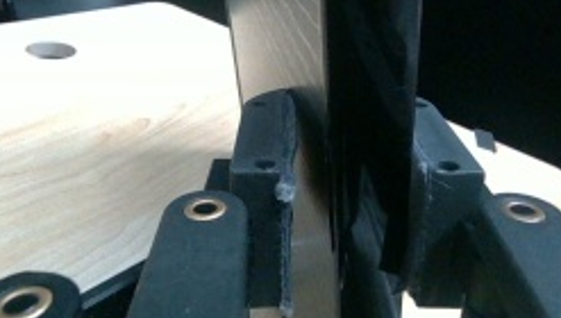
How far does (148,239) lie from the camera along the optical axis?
1.035ft

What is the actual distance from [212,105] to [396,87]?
416 millimetres

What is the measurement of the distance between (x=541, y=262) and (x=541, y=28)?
1.159 m

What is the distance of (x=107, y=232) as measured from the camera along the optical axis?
0.314m

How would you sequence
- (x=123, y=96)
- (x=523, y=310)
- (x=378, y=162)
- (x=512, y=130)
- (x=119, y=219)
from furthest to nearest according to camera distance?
1. (x=512, y=130)
2. (x=123, y=96)
3. (x=119, y=219)
4. (x=378, y=162)
5. (x=523, y=310)

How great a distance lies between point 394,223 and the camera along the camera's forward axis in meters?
0.086

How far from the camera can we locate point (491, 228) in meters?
0.071

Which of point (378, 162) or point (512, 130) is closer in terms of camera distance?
point (378, 162)

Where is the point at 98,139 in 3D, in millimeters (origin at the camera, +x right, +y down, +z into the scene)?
(-145, -16, 396)

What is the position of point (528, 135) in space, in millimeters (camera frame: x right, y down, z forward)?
(591, -57, 1162)

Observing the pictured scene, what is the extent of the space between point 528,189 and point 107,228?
0.371 m

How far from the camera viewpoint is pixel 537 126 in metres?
1.142

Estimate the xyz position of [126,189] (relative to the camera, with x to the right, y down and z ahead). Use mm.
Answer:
(-109, 21, 352)

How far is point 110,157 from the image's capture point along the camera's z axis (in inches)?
14.90

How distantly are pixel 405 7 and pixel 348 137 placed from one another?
0.92 inches

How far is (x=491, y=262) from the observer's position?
0.069 metres

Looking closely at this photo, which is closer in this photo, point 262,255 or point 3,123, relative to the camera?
point 262,255

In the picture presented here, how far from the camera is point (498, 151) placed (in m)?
0.519

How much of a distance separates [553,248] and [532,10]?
1150mm

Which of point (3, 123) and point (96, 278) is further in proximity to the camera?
point (3, 123)

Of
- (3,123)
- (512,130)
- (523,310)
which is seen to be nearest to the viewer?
(523,310)

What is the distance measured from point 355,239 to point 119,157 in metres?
0.322

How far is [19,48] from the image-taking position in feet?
1.650
